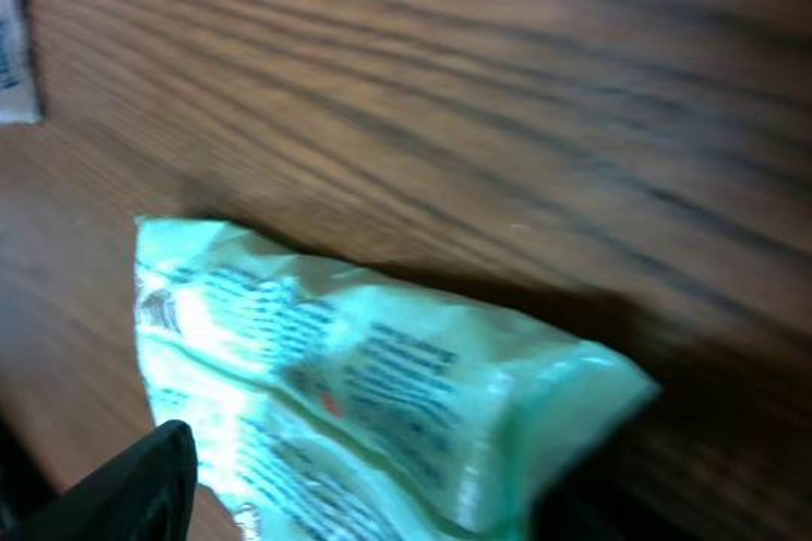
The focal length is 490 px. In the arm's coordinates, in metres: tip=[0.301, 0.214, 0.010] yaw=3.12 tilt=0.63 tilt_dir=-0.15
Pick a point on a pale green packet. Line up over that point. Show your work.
Pale green packet: at (393, 406)
Going straight down, the gripper lands at: (355, 447)
Error right in the image: about 0.012 m
Error up in the image: about 0.018 m
Image right, in the arm's axes = (cos(yaw), sin(yaw)) = (cos(3.12), sin(3.12)) = (-1.000, 0.022)
Image up, in the arm's axes = (-sin(yaw), cos(yaw)) = (-0.022, -1.000)
Move = error right * image right + error up * image up = 0.012 * (-1.000, 0.022) + 0.018 * (-0.022, -1.000) = (-0.012, -0.018) m
Target = tip + move = (0.301, 0.214) + (-0.012, -0.018) = (0.289, 0.196) m
Length of the move = sqrt((-0.012)^2 + (-0.018)^2) = 0.022 m
Lined up already (within 0.02 m)? 0.022 >= 0.02, so no
